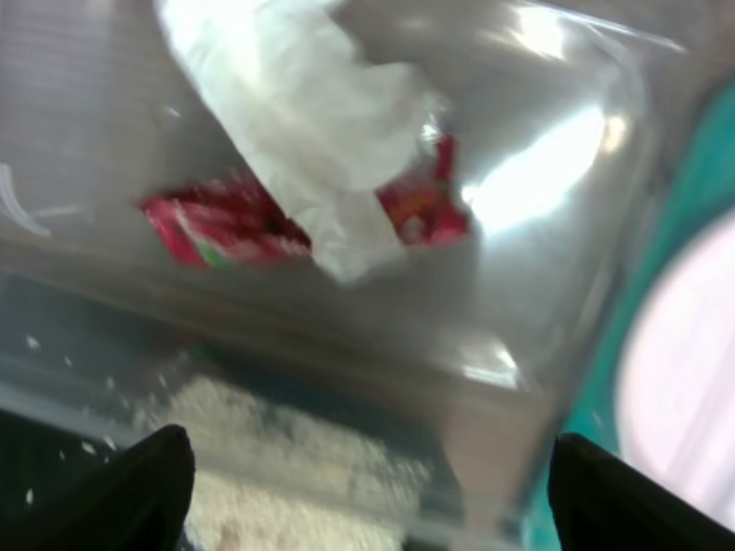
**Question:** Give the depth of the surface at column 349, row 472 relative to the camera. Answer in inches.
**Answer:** about 9.9 inches

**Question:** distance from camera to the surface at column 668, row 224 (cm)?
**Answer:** about 21.0 centimetres

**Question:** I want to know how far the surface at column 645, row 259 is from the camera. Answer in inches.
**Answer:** about 8.4 inches

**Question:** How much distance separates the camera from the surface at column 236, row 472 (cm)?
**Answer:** about 25.9 centimetres

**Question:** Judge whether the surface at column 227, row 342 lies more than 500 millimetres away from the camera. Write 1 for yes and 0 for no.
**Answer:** 0

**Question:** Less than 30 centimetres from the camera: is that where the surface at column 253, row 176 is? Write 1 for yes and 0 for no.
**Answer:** 1

